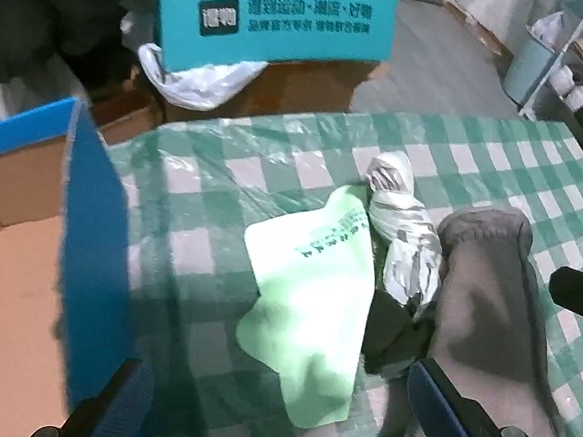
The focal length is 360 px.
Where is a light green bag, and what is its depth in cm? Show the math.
Location: (310, 307)
Edges: (256, 300), (368, 311)
Span in the image = sqrt((368 - 256)^2 + (311 - 300)^2) = 113 px
Real span: about 7.8 cm
Distance = focal length * real span / span in the image = 360 * 7.8 / 113 = 24.8 cm
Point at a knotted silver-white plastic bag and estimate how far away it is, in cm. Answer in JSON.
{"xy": [403, 232], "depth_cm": 24.8}
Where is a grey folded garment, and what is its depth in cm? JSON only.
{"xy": [484, 301], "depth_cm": 20.8}
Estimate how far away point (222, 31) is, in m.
0.390
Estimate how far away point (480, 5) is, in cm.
117.9
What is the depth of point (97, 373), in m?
0.140
